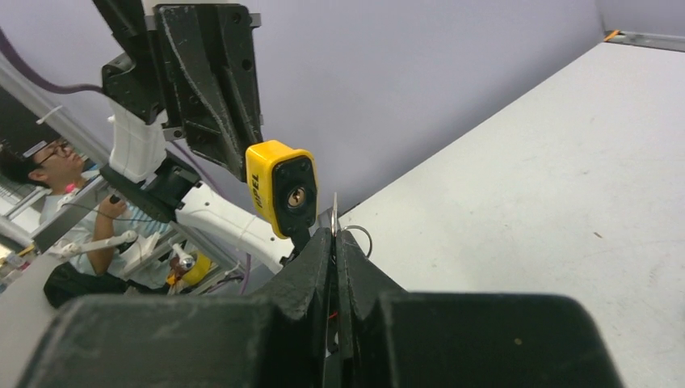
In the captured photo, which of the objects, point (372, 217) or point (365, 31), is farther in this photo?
point (372, 217)

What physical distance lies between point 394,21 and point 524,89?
0.362 m

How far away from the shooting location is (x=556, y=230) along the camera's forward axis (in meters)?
0.503

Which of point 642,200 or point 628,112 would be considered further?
point 628,112

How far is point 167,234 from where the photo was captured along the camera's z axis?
1.347m

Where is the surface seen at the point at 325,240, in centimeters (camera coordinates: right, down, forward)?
(-0.5, 1.7, 12.5)

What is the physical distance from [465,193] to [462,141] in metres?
0.178

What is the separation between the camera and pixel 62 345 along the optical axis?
31 millimetres

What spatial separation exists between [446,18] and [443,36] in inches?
1.39

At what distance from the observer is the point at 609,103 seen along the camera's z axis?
616 mm

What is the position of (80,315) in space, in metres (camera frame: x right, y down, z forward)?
(-0.024, 0.011, 0.032)

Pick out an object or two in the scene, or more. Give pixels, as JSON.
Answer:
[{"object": "person", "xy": [48, 162]}]

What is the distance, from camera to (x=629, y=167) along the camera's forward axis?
50.6cm

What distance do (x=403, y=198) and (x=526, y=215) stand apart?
268mm

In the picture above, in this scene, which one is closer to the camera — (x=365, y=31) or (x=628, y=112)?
(x=628, y=112)

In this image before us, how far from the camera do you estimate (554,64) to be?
80.6cm

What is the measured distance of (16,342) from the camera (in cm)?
189.6

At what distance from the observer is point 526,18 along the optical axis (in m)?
0.746
